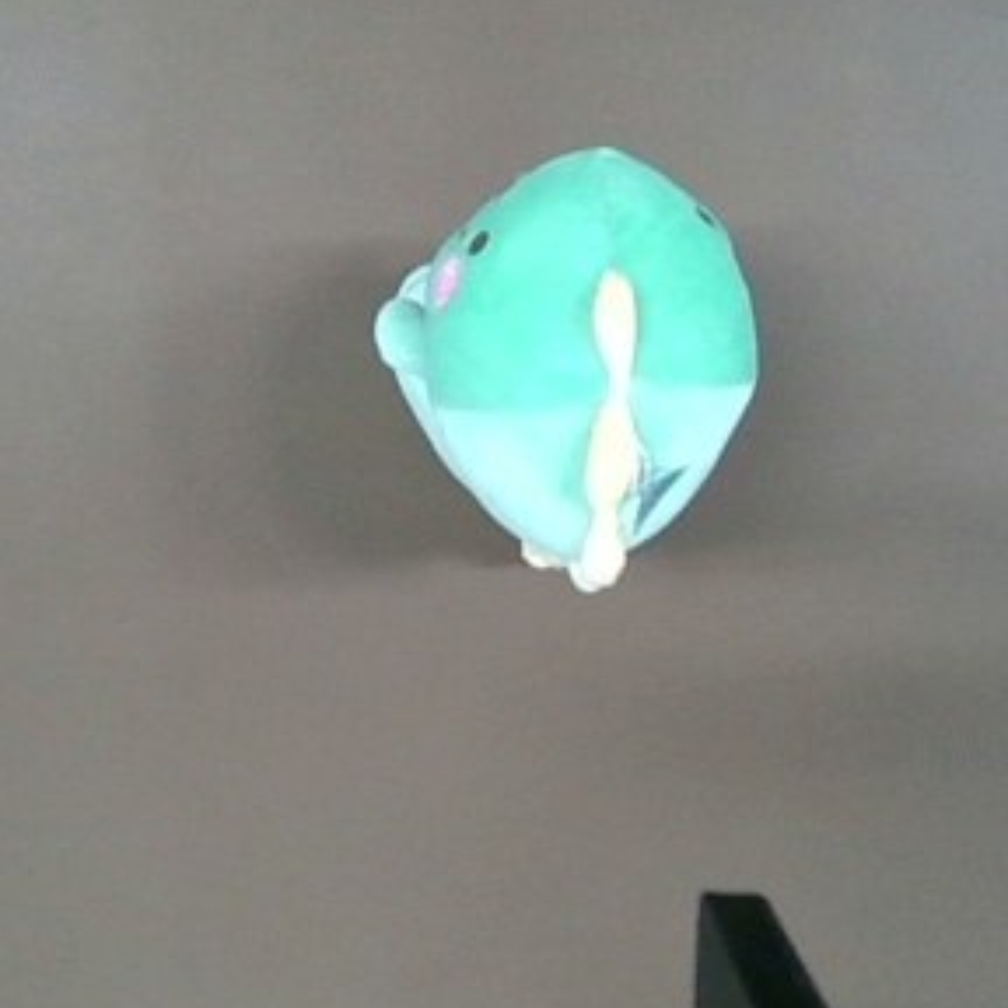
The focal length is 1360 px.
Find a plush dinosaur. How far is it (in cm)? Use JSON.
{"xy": [575, 341], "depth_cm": 38.8}
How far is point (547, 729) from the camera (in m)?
0.586
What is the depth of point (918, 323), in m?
0.563
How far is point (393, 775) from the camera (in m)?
0.589
